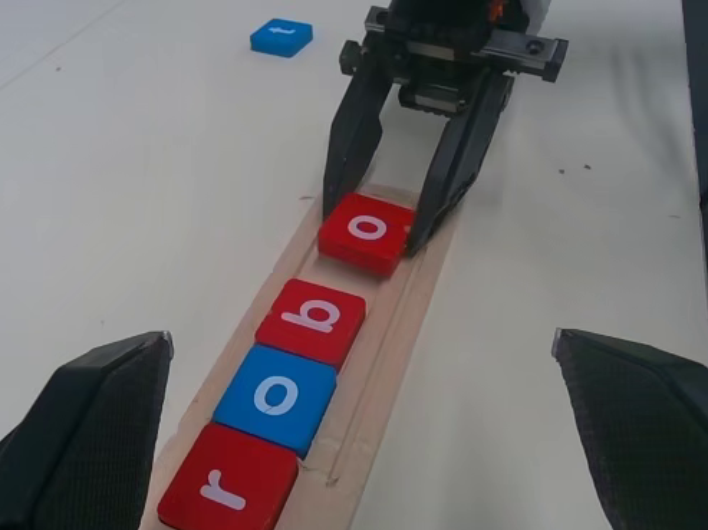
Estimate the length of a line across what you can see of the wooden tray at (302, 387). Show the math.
Physical size ≈ 6.1 cm
Opposite edges: (218, 357), (387, 419)
Size in pixels = sqrt((387 - 218)^2 + (419 - 357)^2) = 180 px
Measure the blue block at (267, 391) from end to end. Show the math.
Physical size ≈ 3.1 cm
Opposite edges: (234, 377), (322, 415)
Size in pixels = sqrt((322 - 234)^2 + (415 - 377)^2) = 96 px
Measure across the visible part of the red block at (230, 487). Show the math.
Physical size ≈ 3.2 cm
Opposite edges: (179, 466), (280, 509)
Size in pixels = sqrt((280 - 179)^2 + (509 - 466)^2) = 110 px
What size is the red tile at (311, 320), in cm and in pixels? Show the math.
Physical size ≈ 3.1 cm
Opposite edges: (272, 307), (355, 335)
Size in pixels = sqrt((355 - 272)^2 + (335 - 307)^2) = 88 px
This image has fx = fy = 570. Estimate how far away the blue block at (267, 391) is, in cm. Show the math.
Distance from the camera = focal length * physical size / size in pixels = 570 * 3.1 / 96 = 18.4 cm
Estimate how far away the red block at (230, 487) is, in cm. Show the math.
Distance from the camera = focal length * physical size / size in pixels = 570 * 3.2 / 110 = 16.6 cm
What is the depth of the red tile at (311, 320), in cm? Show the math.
Distance from the camera = focal length * physical size / size in pixels = 570 * 3.1 / 88 = 20.1 cm
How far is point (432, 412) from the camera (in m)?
0.179
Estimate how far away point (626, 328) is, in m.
0.196
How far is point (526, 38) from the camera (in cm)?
20.3
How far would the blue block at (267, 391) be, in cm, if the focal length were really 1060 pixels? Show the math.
Distance from the camera = focal length * physical size / size in pixels = 1060 * 3.1 / 96 = 34.2 cm
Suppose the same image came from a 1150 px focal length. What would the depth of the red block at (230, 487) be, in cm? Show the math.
Distance from the camera = focal length * physical size / size in pixels = 1150 * 3.2 / 110 = 33.5 cm
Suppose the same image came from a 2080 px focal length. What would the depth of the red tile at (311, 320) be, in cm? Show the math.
Distance from the camera = focal length * physical size / size in pixels = 2080 * 3.1 / 88 = 73.3 cm
